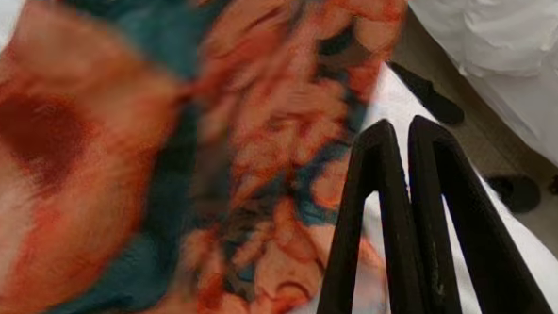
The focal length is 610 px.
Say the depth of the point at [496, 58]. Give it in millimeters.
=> Roughly 1247 millimeters
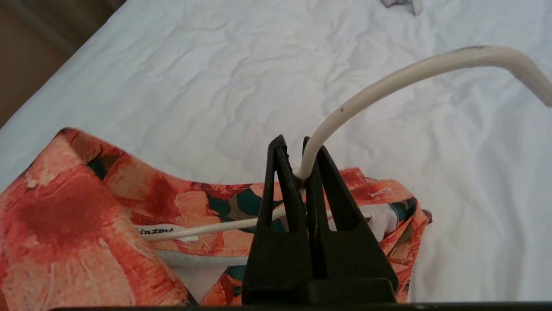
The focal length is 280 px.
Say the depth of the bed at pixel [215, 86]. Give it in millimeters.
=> Roughly 532 millimeters
